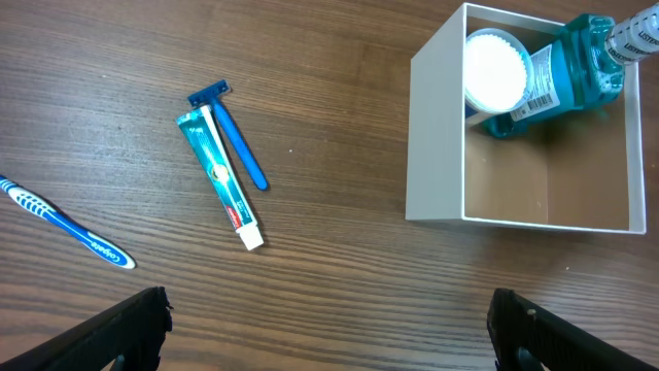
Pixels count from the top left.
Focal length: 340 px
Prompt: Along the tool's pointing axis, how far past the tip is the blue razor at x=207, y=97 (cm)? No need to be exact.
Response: Close to 26 centimeters.

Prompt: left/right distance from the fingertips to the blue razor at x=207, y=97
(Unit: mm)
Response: Looks like 118 millimeters left.

